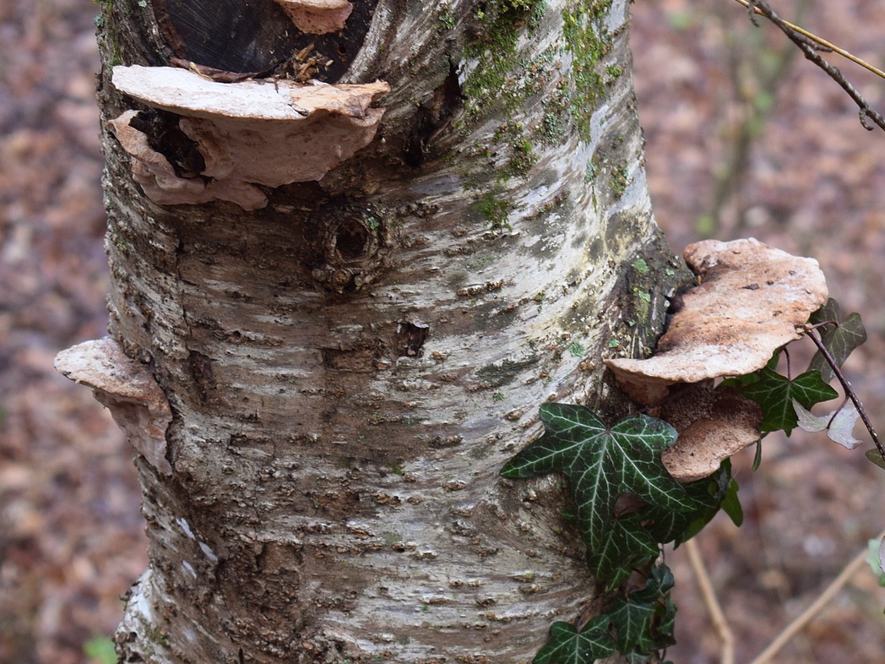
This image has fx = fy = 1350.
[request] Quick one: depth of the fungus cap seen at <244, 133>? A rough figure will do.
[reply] roughly 45 cm
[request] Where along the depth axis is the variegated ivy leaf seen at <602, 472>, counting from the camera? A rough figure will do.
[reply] roughly 53 cm
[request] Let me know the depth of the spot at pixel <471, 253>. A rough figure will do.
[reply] roughly 50 cm
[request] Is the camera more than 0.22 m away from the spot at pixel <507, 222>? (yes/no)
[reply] yes
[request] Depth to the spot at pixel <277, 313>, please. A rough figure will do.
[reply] roughly 50 cm
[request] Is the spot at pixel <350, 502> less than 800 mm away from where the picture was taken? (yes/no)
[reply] yes
